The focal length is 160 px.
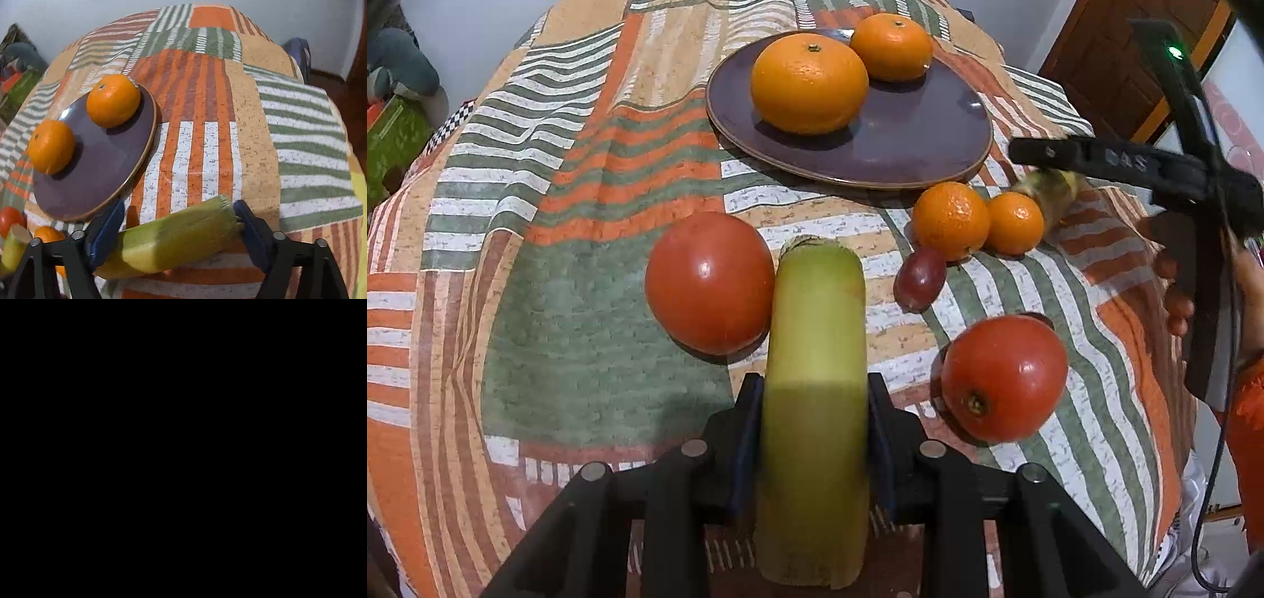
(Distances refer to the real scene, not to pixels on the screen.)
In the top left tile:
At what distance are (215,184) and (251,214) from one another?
4.2 cm

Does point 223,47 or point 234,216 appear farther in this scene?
point 223,47

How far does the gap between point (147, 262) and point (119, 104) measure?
139 millimetres

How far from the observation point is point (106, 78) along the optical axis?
158mm

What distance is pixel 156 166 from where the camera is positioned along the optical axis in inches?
5.38

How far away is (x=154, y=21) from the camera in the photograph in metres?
0.345

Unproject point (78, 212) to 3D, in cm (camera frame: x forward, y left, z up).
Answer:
(11.7, 9.3, -5.4)

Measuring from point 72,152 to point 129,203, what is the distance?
0.335 feet

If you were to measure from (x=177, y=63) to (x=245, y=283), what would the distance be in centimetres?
29.5

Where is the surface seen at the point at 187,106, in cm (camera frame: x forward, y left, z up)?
(17.5, -0.5, 4.6)

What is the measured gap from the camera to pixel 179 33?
0.964 ft

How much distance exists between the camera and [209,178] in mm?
126

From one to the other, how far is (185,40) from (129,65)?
0.113 metres

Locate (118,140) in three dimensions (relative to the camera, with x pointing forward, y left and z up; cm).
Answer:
(16.3, 6.8, 0.9)

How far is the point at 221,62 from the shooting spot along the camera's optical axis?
0.842 feet

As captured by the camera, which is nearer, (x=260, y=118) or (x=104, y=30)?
(x=260, y=118)

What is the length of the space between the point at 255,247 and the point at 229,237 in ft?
0.058

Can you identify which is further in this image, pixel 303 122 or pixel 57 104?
pixel 57 104

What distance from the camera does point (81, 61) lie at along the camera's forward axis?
0.996 ft

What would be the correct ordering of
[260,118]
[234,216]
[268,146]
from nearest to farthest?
[234,216] < [268,146] < [260,118]

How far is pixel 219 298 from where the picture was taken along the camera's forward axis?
0.075 m

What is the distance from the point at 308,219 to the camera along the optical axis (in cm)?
9.8

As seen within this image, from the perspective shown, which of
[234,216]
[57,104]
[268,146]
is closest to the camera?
[234,216]
